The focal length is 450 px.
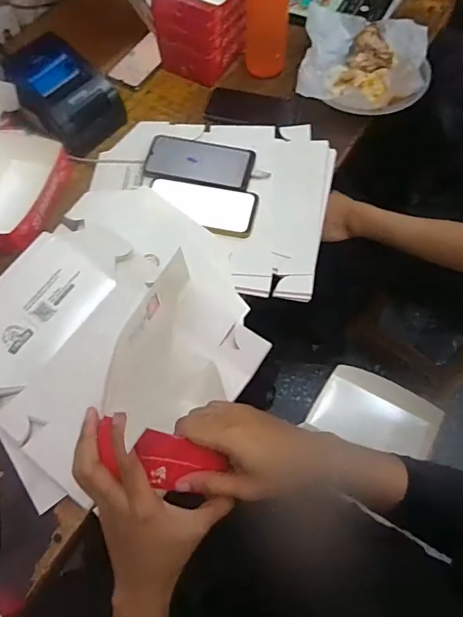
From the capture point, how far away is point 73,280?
24.18 inches

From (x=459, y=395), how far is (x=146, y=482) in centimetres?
125.1

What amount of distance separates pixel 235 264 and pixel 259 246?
5.0 cm

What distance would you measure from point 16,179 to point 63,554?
547mm

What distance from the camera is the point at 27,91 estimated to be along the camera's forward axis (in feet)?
2.307

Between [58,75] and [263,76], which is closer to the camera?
[58,75]

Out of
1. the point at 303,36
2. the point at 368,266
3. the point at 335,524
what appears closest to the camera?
the point at 335,524

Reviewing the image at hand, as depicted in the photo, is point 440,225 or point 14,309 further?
point 440,225

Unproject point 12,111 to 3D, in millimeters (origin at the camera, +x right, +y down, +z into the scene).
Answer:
(-343, -309, 710)

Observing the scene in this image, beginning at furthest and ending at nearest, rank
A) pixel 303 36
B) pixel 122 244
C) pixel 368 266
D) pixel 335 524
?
pixel 368 266
pixel 303 36
pixel 122 244
pixel 335 524

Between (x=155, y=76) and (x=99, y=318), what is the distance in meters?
0.485

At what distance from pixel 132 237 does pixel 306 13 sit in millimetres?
536

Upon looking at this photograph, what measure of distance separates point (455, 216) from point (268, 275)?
1.637 feet

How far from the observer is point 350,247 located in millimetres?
1391

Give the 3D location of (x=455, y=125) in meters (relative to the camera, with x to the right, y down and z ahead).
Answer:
(0.426, -0.349, 0.869)

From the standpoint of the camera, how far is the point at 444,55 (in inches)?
35.74

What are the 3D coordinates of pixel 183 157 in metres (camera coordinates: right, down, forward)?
(-0.077, -0.241, 0.723)

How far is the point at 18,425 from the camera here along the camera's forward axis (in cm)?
55.3

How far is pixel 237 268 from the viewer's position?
0.635 meters

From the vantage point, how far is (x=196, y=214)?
65.8 centimetres

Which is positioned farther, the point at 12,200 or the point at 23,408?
the point at 12,200

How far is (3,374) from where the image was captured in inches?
22.41

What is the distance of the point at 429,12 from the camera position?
2.814 ft
